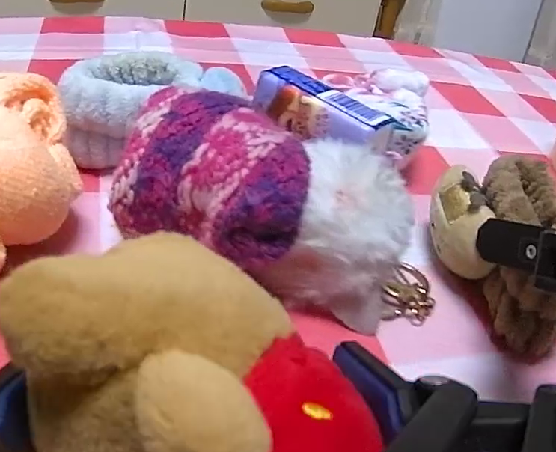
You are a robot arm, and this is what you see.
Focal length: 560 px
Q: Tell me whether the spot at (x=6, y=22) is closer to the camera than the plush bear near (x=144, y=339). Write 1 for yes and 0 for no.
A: 0
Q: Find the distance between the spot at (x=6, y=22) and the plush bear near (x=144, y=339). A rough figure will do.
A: 42 cm
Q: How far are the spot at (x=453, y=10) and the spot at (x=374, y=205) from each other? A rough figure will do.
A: 138 cm
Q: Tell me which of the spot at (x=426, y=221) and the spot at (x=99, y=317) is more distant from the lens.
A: the spot at (x=426, y=221)
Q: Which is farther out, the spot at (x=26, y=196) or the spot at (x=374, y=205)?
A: the spot at (x=374, y=205)
